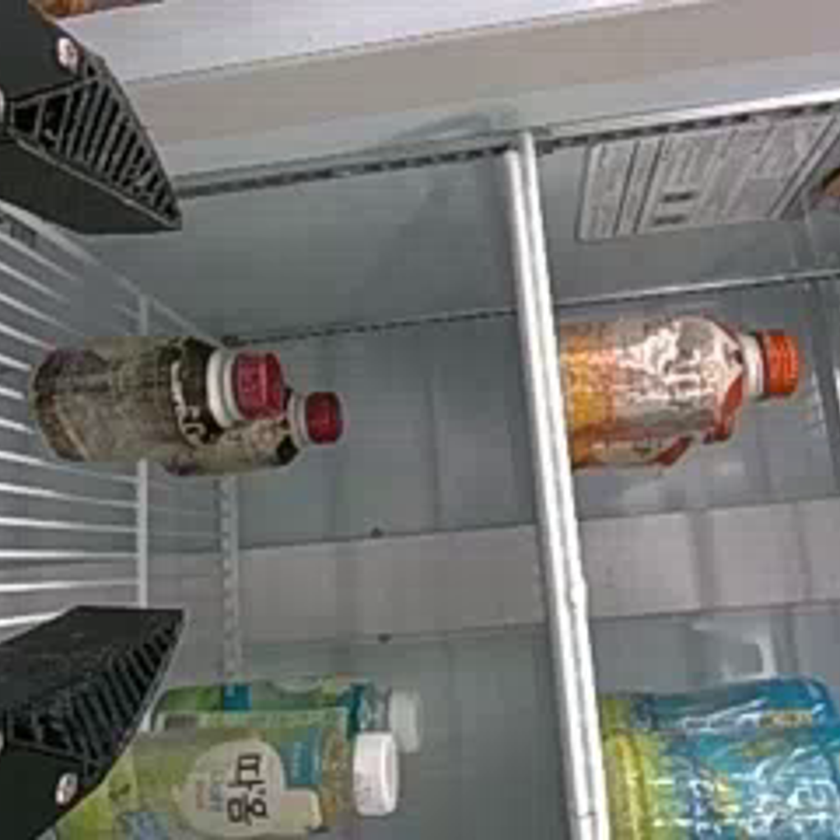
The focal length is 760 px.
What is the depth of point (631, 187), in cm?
46.8
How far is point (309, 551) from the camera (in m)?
0.685
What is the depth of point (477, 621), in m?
0.658
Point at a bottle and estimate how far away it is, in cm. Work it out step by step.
Pixel: (138, 397)
Opposite edges: (33, 399), (281, 399)
Size in the image = 281 - 33 = 248 px
Actual size ≈ 13.0 cm
Distance = focal length * actual size / size in the image = 760 * 13.0 / 248 = 39.8 cm
